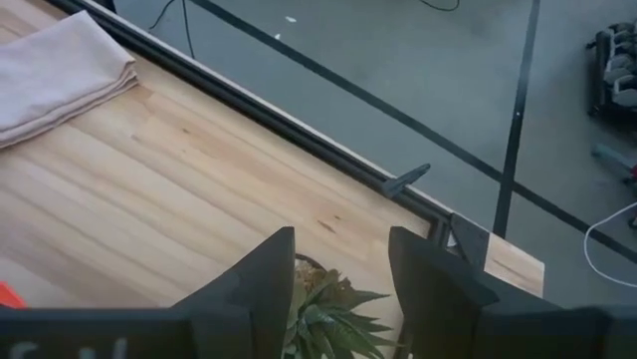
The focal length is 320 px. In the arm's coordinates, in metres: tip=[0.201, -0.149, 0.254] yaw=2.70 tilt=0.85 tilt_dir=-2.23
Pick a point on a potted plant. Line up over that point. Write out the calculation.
Potted plant: pixel (330, 332)
Where the gripper would land: (264, 308)
Gap right in the image ≈ 0.045 m
Gap up in the image ≈ -0.025 m
Image right, in the arm's axes = (cos(yaw), sin(yaw)) = (cos(2.70), sin(2.70)) = (-0.904, 0.427)
Image up, in the arm's axes = (-sin(yaw), cos(yaw)) = (-0.427, -0.904)
Move = gap right * image right + gap up * image up = 0.045 * (-0.904, 0.427) + (-0.025) * (-0.427, -0.904) = (-0.030, 0.042) m
Goal = tip + move = (0.201, -0.149) + (-0.030, 0.042) = (0.171, -0.107) m
Distance to move = sqrt((-0.030)^2 + 0.042^2) = 0.052 m
Already lined up (within 0.02 m)? 0.052 >= 0.02, so no
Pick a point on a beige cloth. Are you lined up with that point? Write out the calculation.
Beige cloth: pixel (67, 70)
Where the gripper would land: (264, 308)
Gap right in the image ≈ -0.262 m
Gap up in the image ≈ 0.259 m
Image right, in the arm's axes = (cos(yaw), sin(yaw)) = (cos(2.70), sin(2.70)) = (-0.904, 0.427)
Image up, in the arm's axes = (-sin(yaw), cos(yaw)) = (-0.427, -0.904)
Move = gap right * image right + gap up * image up = -0.262 * (-0.904, 0.427) + 0.259 * (-0.427, -0.904) = (0.126, -0.346) m
Goal = tip + move = (0.201, -0.149) + (0.126, -0.346) = (0.327, -0.495) m
Distance to move = sqrt(0.126^2 + (-0.346)^2) = 0.368 m
Lined up (within 0.02 m)? 0.368 >= 0.02, so no
